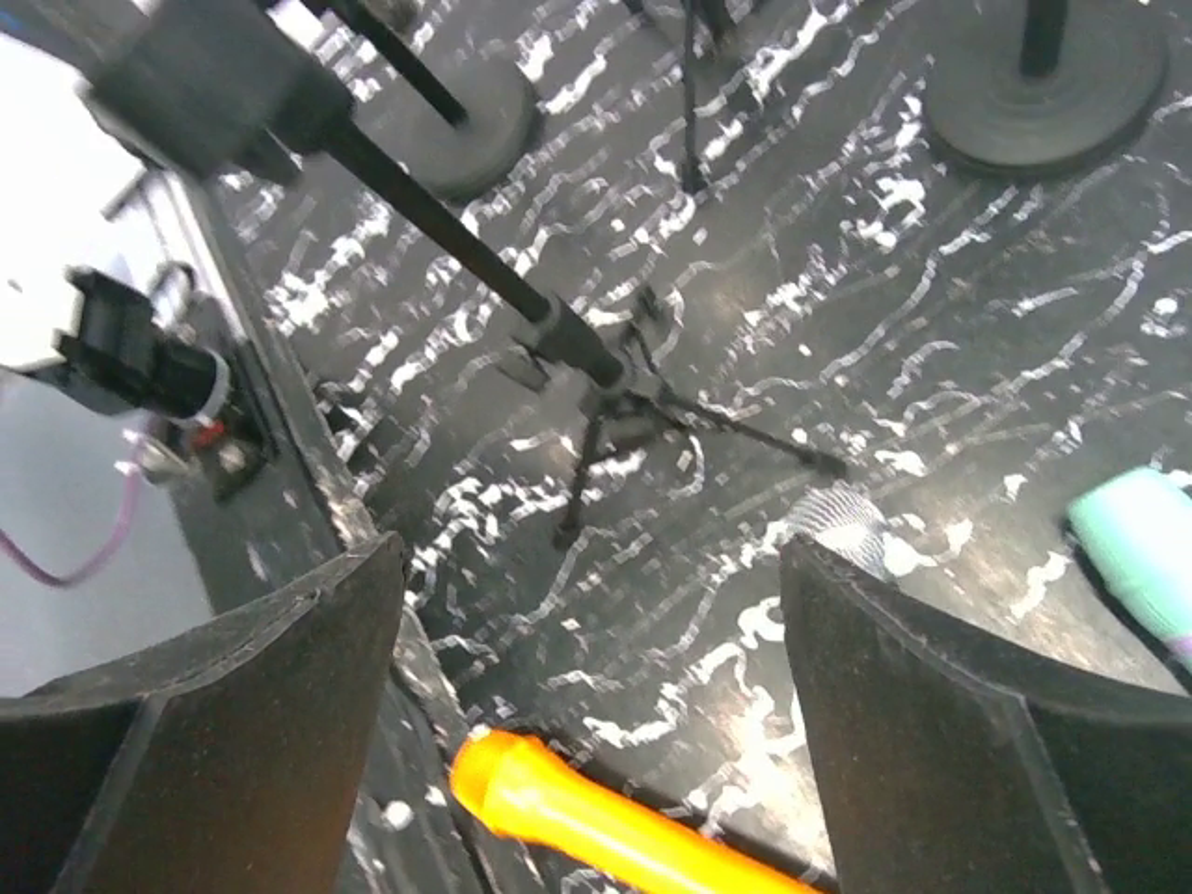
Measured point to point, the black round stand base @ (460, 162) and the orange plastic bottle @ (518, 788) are 16.5 inches apart.
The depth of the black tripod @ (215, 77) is 5.0 inches.
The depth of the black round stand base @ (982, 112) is 14.9 inches.
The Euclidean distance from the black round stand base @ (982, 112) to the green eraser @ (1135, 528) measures 9.0 inches.
